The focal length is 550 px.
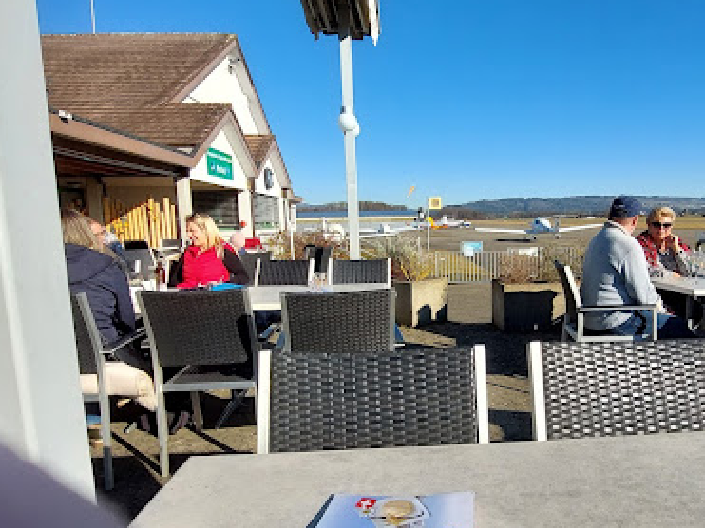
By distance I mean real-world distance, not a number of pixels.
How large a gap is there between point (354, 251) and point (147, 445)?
4339 mm

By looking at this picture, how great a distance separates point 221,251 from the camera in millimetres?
5620

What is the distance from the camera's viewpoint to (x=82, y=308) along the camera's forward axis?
3036 mm

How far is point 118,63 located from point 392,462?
49.5ft

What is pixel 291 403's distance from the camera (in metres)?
1.74

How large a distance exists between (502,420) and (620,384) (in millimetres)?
2061

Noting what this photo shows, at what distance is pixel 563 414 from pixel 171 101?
39.2ft

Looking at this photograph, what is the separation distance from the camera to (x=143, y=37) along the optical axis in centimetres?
1660

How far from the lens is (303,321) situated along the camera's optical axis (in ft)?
10.3

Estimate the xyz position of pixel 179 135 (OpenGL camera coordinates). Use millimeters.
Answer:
(-2961, 2240, -10461)

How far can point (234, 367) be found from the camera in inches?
138

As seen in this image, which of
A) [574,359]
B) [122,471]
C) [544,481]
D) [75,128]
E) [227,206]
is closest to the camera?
[544,481]

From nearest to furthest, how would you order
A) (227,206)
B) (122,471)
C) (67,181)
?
(122,471)
(67,181)
(227,206)

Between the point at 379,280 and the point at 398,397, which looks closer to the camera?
the point at 398,397

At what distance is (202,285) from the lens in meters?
4.79

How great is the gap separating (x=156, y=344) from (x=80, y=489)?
121 inches

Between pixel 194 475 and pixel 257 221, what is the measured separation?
1793 centimetres

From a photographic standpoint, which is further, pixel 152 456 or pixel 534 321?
pixel 534 321

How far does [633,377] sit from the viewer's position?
1.65 m

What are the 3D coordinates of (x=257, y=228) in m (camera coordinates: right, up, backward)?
(-2.99, 1.11, -18.91)

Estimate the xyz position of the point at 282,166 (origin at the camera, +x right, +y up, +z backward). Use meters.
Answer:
(-2.51, 3.67, -21.78)

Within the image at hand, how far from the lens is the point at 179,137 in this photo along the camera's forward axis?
1041 centimetres
